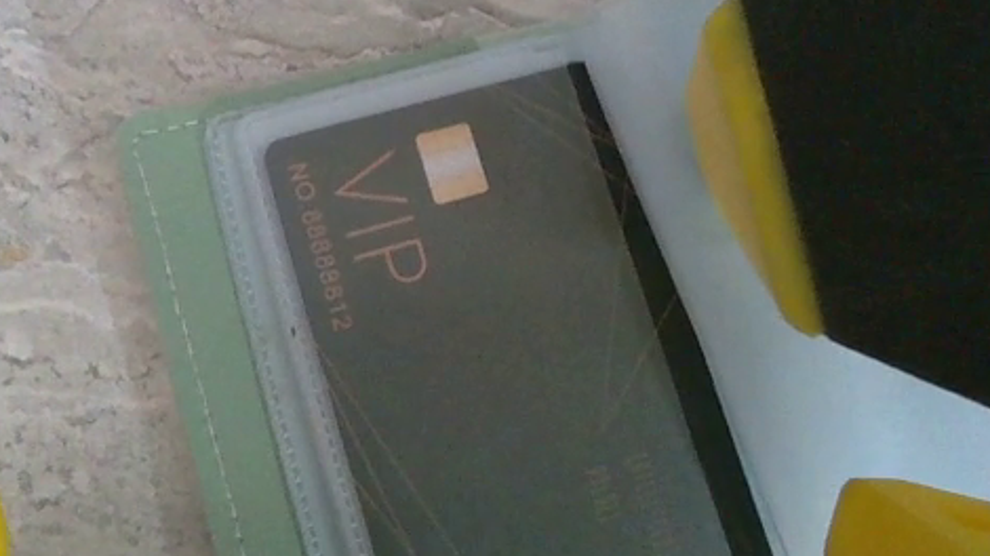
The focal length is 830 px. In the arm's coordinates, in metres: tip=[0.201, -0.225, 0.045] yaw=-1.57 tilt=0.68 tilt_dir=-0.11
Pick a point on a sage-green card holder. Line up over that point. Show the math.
Sage-green card holder: pixel (523, 447)
Spot straight below the gripper: (402, 506)
Gap right in the picture ≈ 0.017 m
Gap up in the picture ≈ 0.008 m
Picture right, in the arm's axes = (cos(yaw), sin(yaw)) = (cos(-1.57), sin(-1.57)) = (0.001, -1.000)
Picture up, in the arm's axes = (-sin(yaw), cos(yaw)) = (1.000, 0.001)
Move = gap right · picture right + gap up · picture up = 0.017 · (0.001, -1.000) + 0.008 · (1.000, 0.001) = (0.008, -0.017) m
New position = tip + move = (0.201, -0.225) + (0.008, -0.017) = (0.209, -0.242) m
Distance to move = √(0.008² + (-0.017)²) = 0.019 m
Lined up to begin with (within 0.02 m)? 0.019 < 0.02, so yes
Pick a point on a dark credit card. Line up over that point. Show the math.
Dark credit card: pixel (569, 542)
Spot straight below the gripper: (402, 506)
Gap right in the picture ≈ 0.023 m
Gap up in the picture ≈ -0.005 m
Picture right, in the arm's axes = (cos(yaw), sin(yaw)) = (cos(-1.57), sin(-1.57)) = (0.001, -1.000)
Picture up, in the arm's axes = (-sin(yaw), cos(yaw)) = (1.000, 0.001)
Move = gap right · picture right + gap up · picture up = 0.023 · (0.001, -1.000) + (-0.005) · (1.000, 0.001) = (-0.005, -0.023) m
New position = tip + move = (0.201, -0.225) + (-0.005, -0.023) = (0.196, -0.248) m
Distance to move = √((-0.005)² + (-0.023)²) = 0.024 m
Lined up to begin with (within 0.02 m)? 0.024 ≥ 0.02, so no
